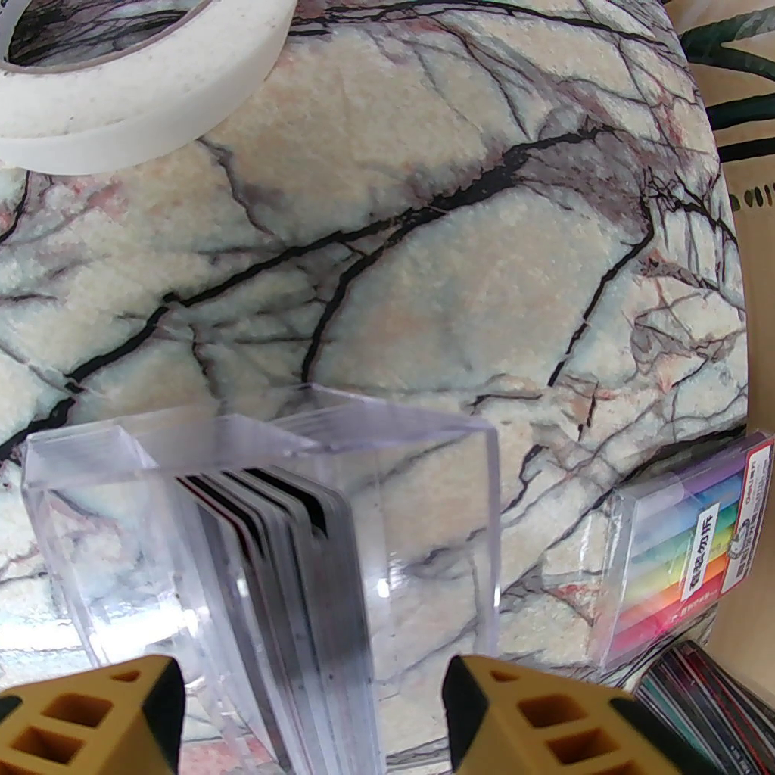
If someone named the wrong side of the striped pen pack seen at (688, 526) for the tape roll seen at (113, 111) from the camera's view, which side would the error say: left or right? Return JSON. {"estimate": "right"}
Would shoving the striped pen pack seen at (688, 526) leftward bring it closer to the middle of the picture? Return JSON. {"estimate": "yes"}
